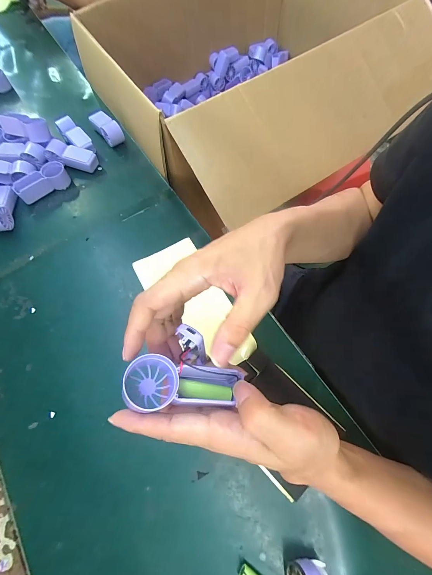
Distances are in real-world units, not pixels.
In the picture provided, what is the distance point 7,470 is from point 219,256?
376 millimetres

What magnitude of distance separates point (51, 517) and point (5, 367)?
197 millimetres

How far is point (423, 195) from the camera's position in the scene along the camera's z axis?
0.771 feet

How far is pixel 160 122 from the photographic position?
0.421m

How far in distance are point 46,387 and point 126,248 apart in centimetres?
23.8

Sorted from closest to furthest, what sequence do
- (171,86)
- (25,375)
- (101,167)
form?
(25,375) → (101,167) → (171,86)

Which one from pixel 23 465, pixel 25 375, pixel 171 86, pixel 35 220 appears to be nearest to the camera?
pixel 23 465

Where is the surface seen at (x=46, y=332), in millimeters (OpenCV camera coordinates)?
(-254, 68, 383)

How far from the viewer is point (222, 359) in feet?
0.612

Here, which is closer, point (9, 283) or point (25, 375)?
point (25, 375)

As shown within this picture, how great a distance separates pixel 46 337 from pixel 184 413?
296 mm

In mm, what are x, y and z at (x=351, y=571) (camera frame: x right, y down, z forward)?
(150, 316, 283)

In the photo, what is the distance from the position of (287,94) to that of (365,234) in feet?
1.022

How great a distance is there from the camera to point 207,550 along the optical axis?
0.289m

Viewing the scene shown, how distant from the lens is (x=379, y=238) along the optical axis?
30.2 cm

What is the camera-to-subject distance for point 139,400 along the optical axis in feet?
0.649

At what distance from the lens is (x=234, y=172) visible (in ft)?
1.584

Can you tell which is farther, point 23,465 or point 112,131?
point 112,131

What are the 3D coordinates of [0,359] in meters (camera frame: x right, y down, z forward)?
(-0.306, 0.102, 0.364)

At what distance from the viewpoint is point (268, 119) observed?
0.473 meters

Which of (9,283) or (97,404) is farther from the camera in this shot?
(9,283)

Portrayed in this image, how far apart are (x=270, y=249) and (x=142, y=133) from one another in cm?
45.5

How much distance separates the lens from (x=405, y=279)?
0.869ft
